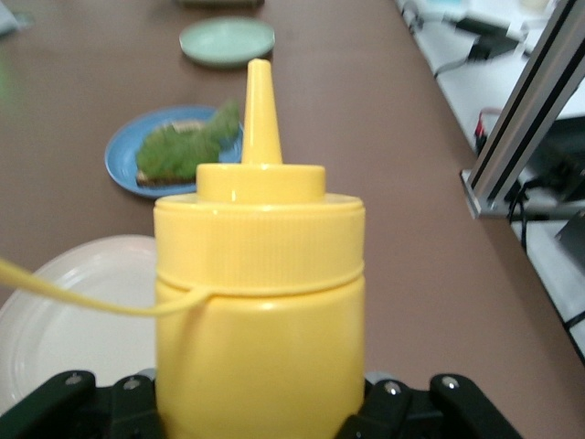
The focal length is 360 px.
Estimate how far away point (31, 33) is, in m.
0.806
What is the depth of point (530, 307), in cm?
37.4
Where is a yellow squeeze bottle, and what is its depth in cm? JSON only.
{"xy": [260, 361], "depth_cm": 7.7}
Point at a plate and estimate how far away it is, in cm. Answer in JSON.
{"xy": [122, 148], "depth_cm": 50.8}
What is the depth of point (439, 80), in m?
0.692
